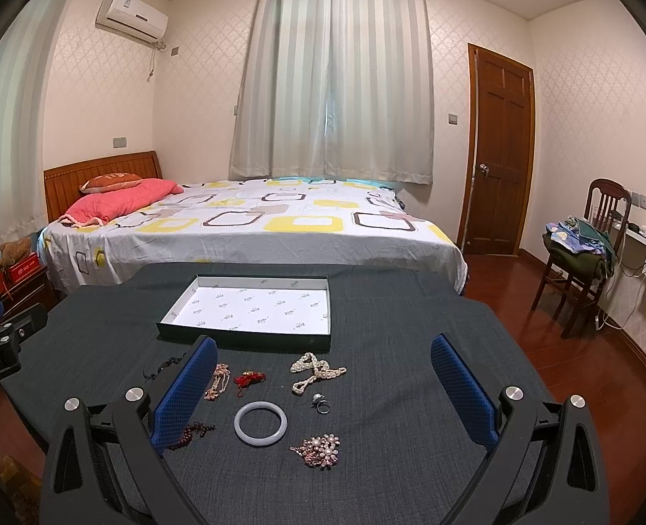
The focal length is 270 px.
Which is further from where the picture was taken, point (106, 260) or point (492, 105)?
point (492, 105)

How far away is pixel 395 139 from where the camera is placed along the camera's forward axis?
1862mm

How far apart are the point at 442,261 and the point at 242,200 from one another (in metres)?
1.03

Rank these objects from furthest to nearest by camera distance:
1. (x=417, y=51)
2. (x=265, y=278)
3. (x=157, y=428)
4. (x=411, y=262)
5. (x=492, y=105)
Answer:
(x=492, y=105) → (x=417, y=51) → (x=411, y=262) → (x=265, y=278) → (x=157, y=428)

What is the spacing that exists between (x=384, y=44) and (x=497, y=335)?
218.9cm

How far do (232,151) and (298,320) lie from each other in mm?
1979

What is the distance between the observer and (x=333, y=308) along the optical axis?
550 mm

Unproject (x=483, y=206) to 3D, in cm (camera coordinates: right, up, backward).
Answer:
(148.0, 52.2, -206.9)

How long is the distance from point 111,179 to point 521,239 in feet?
11.77

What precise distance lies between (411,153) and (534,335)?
1.60 m

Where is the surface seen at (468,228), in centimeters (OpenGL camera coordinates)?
(134.1, 32.0, -216.1)

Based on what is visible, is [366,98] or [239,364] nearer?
[239,364]

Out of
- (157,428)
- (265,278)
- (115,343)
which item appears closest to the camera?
(157,428)

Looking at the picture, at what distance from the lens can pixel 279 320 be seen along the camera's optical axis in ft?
1.64

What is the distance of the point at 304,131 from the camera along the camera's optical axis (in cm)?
188.3

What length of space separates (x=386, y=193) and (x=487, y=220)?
3.763 ft

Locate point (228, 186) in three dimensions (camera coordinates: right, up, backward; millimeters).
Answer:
(-697, 561, -1813)

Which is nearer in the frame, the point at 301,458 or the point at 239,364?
the point at 301,458

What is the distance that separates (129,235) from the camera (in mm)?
816

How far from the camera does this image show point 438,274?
2.419ft

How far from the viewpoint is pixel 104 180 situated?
1146 millimetres

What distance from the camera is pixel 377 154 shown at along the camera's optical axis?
1904 mm

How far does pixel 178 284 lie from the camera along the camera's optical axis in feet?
2.06
